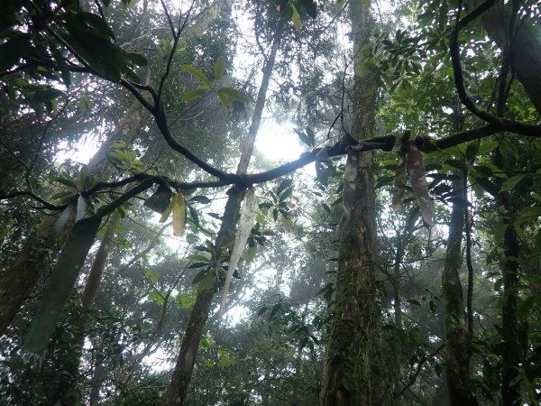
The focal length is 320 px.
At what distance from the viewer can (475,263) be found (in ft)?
43.7

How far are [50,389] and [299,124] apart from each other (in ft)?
19.4

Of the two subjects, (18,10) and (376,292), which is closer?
(18,10)

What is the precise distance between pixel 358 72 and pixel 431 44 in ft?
1.80

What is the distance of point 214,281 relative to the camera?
1.64 m

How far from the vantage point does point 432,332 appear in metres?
11.1

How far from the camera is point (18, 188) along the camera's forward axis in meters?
4.90

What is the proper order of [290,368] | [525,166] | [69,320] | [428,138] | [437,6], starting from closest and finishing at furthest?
[428,138] < [437,6] < [525,166] < [69,320] < [290,368]

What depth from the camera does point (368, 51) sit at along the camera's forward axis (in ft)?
8.15

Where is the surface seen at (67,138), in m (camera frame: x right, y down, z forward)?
(-4.20, -1.33, 6.59)

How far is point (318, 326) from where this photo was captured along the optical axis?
122 inches

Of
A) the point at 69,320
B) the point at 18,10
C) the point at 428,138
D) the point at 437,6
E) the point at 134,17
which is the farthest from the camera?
the point at 134,17

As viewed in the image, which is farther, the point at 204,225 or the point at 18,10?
the point at 204,225

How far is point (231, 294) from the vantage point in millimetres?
13250

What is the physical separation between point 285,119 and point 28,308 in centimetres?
767

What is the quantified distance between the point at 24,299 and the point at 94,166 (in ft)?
6.81

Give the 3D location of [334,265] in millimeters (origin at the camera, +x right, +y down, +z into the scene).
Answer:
(2542, 2471, 12562)

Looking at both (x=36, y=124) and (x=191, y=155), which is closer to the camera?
(x=191, y=155)

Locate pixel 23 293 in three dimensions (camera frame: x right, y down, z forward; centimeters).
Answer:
(-283, 104, 365)

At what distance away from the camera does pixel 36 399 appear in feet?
12.8

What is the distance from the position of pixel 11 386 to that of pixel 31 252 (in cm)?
172

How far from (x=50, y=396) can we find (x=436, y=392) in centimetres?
1012

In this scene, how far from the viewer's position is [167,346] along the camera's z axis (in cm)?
1055
